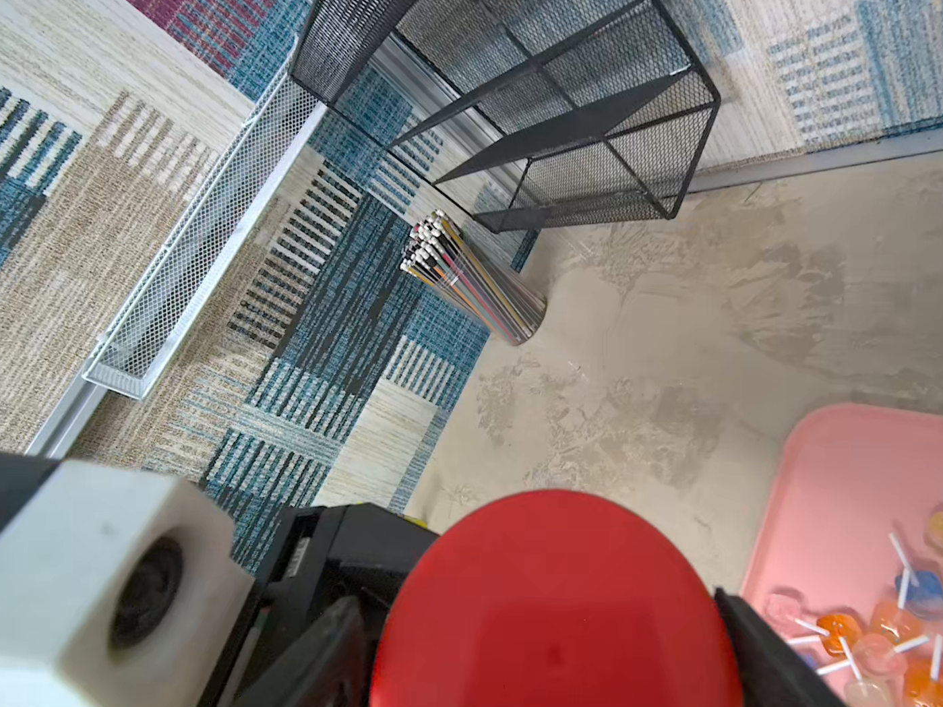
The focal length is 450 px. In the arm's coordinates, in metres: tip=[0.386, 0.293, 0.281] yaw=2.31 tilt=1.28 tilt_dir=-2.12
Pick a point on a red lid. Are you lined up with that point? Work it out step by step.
Red lid: pixel (557, 656)
Where the gripper would land, going straight down: (541, 629)
Gap right in the picture: about 0.012 m
Gap up in the picture: about -0.007 m
Picture right, in the arm's axes = (cos(yaw), sin(yaw)) = (cos(2.31), sin(2.31)) = (-0.674, 0.739)
Picture up, in the arm's axes = (-sin(yaw), cos(yaw)) = (-0.739, -0.674)
Move = gap right * picture right + gap up * picture up = 0.012 * (-0.674, 0.739) + (-0.007) * (-0.739, -0.674) = (-0.003, 0.014) m
New position = tip + move = (0.386, 0.293) + (-0.003, 0.014) = (0.383, 0.307) m
Distance to move = sqrt((-0.003)^2 + 0.014^2) = 0.014 m
Lined up (within 0.02 m)? 0.014 < 0.02, so yes
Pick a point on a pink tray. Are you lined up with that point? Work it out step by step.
Pink tray: pixel (871, 466)
Where the gripper would land, going straight down: (541, 629)
Gap right in the picture: about 0.052 m
Gap up in the picture: about 0.125 m
Picture right, in the arm's axes = (cos(yaw), sin(yaw)) = (cos(2.31), sin(2.31)) = (-0.674, 0.739)
Picture up, in the arm's axes = (-sin(yaw), cos(yaw)) = (-0.739, -0.674)
Move = gap right * picture right + gap up * picture up = 0.052 * (-0.674, 0.739) + 0.125 * (-0.739, -0.674) = (-0.127, -0.046) m
New position = tip + move = (0.386, 0.293) + (-0.127, -0.046) = (0.259, 0.247) m
Distance to move = sqrt((-0.127)^2 + (-0.046)^2) = 0.135 m
Lined up (within 0.02 m)? 0.135 >= 0.02, so no
